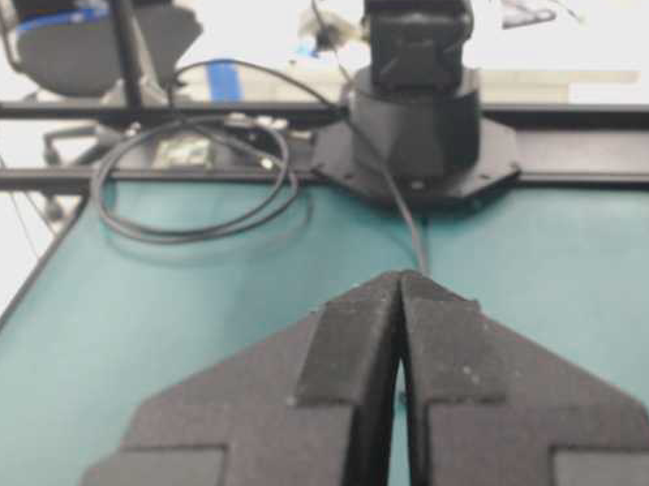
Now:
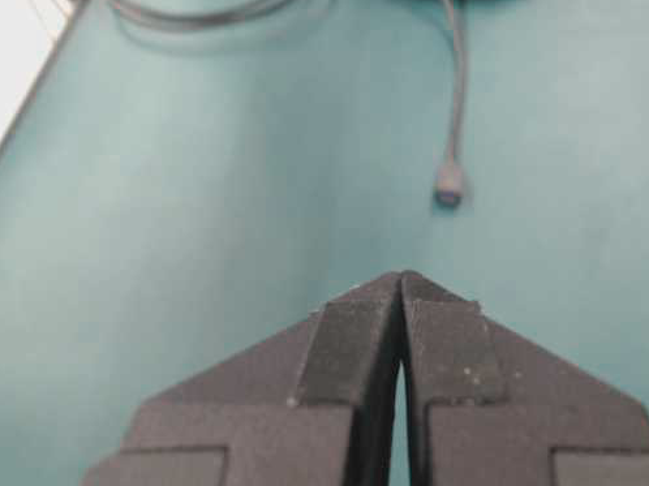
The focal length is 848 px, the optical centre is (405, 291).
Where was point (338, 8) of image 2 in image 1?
[312, 228]
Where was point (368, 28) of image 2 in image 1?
[339, 244]
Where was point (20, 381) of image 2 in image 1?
out of view
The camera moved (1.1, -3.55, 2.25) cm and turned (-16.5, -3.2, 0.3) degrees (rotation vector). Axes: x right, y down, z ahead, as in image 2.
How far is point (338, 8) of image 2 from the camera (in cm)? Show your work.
In image 1: (312, 228)
Lens distortion: small
With the camera's turn undone = (312, 228) rotated by (16.5, 3.2, -0.3) degrees = (354, -29)
Disparity in y = -29 - 8 = -37 px
Pixels from centre = -29 - 291 = -320 px
Depth = (focal length * move down - pixels from centre * move ahead) / disparity = (848 * (-3.55) - (-320) * 2.25) / (-37) = (-3010.4 - (-720)) / (-37) = -2290.4 / (-37) = 61.9 cm
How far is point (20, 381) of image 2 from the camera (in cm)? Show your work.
In image 1: out of view, so can't triangulate
Depth: about 41.5 cm
